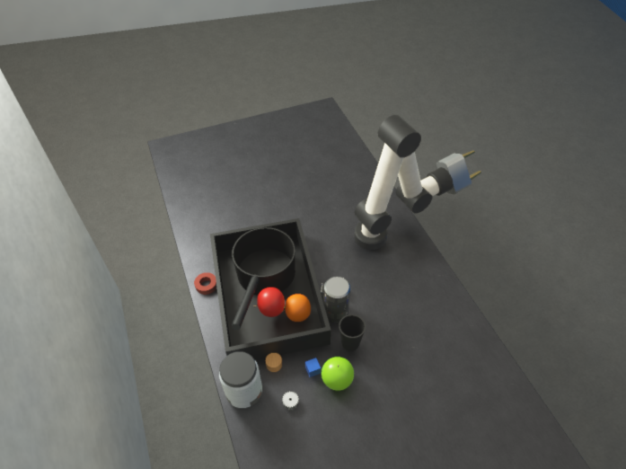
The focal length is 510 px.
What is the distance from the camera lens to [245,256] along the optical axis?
148.3cm

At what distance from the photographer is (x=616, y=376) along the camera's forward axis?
207.1 cm

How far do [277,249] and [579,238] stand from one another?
1.773 metres

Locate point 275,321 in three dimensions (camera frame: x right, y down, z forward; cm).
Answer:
(-10.0, 23.0, 135.3)

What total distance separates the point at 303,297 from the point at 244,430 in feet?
1.153

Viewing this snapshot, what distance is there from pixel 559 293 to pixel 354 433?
1576mm

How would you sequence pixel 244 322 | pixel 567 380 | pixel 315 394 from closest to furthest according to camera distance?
pixel 315 394 → pixel 244 322 → pixel 567 380

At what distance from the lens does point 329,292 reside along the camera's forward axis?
4.160 feet

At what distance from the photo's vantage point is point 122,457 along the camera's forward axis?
59.48 inches

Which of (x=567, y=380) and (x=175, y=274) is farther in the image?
(x=175, y=274)

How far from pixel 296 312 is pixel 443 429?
1.457 feet

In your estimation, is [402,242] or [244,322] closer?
[244,322]

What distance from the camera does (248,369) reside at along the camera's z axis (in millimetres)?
1132

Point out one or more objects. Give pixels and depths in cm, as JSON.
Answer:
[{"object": "jar", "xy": [241, 379], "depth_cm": 111.7}, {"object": "pot", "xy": [262, 260], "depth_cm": 148.1}, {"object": "can", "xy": [337, 298], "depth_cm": 126.3}, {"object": "gear", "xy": [290, 401], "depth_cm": 119.3}]

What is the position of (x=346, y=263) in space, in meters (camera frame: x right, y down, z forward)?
(0.096, 0.085, 1.478)

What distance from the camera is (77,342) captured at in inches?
55.81

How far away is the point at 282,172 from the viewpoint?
1.728 m

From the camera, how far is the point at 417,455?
1129 millimetres
